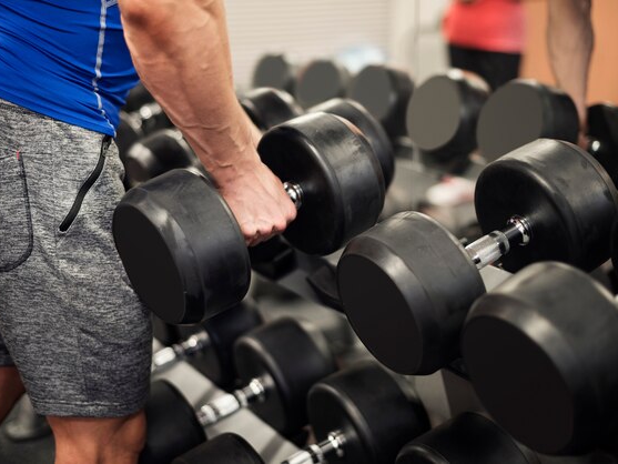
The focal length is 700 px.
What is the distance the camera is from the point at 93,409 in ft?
3.44

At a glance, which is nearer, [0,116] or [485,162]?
[0,116]

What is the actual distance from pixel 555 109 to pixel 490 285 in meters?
0.56

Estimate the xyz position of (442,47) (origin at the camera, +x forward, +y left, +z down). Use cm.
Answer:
(290, -55, -77)

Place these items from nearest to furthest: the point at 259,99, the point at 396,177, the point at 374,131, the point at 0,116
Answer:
the point at 0,116, the point at 374,131, the point at 259,99, the point at 396,177

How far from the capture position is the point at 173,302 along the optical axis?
961 millimetres

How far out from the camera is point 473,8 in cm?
255

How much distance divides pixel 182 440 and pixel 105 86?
0.66 m

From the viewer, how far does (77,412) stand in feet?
3.43

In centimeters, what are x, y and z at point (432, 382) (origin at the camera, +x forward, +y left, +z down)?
(118, -21, 25)

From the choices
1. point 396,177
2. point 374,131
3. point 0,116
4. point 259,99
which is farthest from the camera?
point 396,177

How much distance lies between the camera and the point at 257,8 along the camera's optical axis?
3922mm

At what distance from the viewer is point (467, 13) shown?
2.56m

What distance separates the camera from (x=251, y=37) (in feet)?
12.9

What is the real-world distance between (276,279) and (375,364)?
1.01ft

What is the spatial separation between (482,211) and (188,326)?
826 mm

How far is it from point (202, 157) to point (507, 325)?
1.69ft

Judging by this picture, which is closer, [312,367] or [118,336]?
[118,336]

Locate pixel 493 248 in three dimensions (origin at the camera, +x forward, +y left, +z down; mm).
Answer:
(1008, -266, 23)

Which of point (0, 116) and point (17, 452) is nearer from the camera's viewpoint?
point (0, 116)

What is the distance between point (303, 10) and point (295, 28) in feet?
0.37

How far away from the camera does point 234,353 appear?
1463 millimetres

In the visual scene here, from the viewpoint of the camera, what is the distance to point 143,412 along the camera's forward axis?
4.02ft
